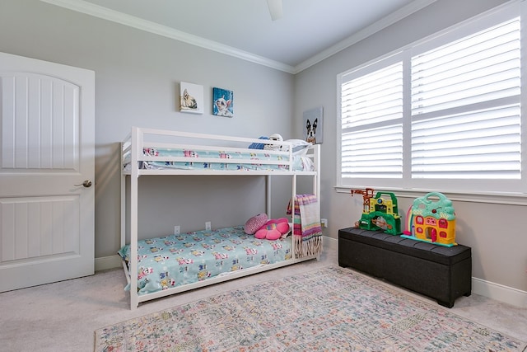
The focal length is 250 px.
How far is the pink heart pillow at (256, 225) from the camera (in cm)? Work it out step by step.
Edges: (244, 232), (266, 213)
Actual size ≈ 34.1 cm
Size in pixels = √((266 - 244)² + (232 - 213)²) = 29 px
Distance = focal length × actual size / size in pixels = 250 × 34.1 / 29 = 294.0 cm
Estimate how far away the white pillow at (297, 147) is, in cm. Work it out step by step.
Edges: (285, 140), (312, 145)
Actual size ≈ 33.1 cm
Size in pixels = √((312 - 285)² + (145 - 140)²) = 27 px
Distance = focal length × actual size / size in pixels = 250 × 33.1 / 27 = 306.5 cm
